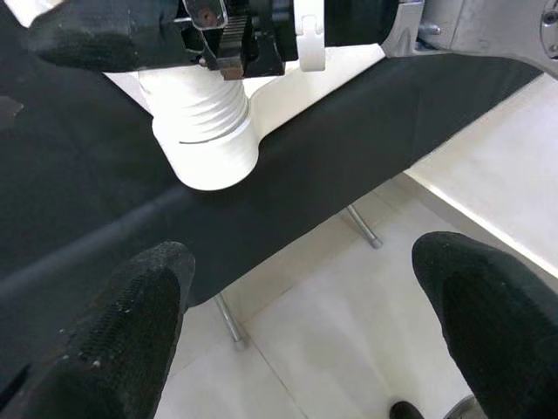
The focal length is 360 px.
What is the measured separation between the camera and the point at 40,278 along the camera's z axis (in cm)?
19.6

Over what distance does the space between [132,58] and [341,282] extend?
3.015 ft

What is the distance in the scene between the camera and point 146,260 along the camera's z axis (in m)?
0.084

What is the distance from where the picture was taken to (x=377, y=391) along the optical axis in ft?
2.681

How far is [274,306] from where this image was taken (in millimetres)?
951

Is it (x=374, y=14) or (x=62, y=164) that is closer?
(x=374, y=14)

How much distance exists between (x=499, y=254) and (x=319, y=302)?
2.973 feet

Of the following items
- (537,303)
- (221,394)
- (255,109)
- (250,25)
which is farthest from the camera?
(221,394)

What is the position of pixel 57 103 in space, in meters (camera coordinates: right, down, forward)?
(-0.169, -0.080, 0.267)

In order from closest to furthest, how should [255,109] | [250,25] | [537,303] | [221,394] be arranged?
[537,303] < [250,25] < [255,109] < [221,394]

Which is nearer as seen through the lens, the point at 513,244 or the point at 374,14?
the point at 374,14

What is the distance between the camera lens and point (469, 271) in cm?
7.8

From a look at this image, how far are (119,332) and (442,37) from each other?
0.148 metres

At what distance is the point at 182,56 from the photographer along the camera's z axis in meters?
0.128

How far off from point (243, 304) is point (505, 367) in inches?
36.59

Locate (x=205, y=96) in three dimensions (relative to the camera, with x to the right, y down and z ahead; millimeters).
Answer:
(-36, -54, 170)

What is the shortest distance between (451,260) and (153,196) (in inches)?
6.54

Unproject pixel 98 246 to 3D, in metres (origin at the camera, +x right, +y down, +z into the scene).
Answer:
(-0.104, 0.021, 0.202)

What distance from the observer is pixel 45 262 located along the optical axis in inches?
7.67

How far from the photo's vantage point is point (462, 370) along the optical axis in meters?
0.079

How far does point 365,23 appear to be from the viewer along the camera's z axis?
0.425 ft

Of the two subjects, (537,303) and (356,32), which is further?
(356,32)

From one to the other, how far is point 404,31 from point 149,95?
0.120 m
